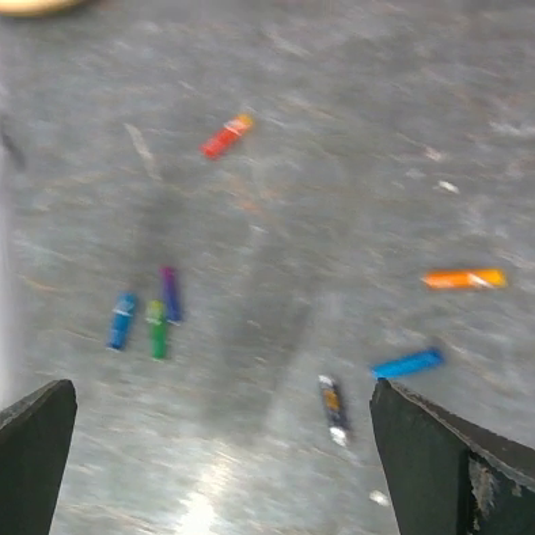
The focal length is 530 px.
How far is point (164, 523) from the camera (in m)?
0.352
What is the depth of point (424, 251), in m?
0.341
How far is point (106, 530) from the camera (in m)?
0.363
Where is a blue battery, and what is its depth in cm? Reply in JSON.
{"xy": [428, 359], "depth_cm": 31.6}
